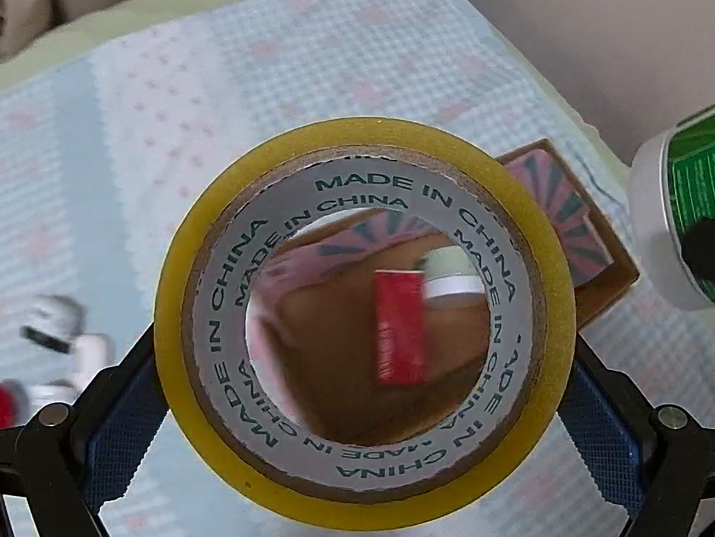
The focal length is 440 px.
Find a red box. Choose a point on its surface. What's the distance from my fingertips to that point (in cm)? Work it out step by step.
Where the fingertips would meet: pixel (364, 321), depth ~ 13.1 cm
Red box: pixel (398, 301), depth ~ 37.9 cm
Forward = object depth - fingertip depth = 37.9 - 13.1 = 24.8 cm
Right of the fingertips ~ 2.9 cm
Down from the fingertips ~ 4.9 cm
Total distance = sqrt(forward**2 + right**2 + down**2) = sqrt(24.8**2 + 2.9**2 + 4.9**2) = 25.4 cm
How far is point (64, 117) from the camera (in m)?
0.472
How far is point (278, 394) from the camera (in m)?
0.362
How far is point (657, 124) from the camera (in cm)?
60.0
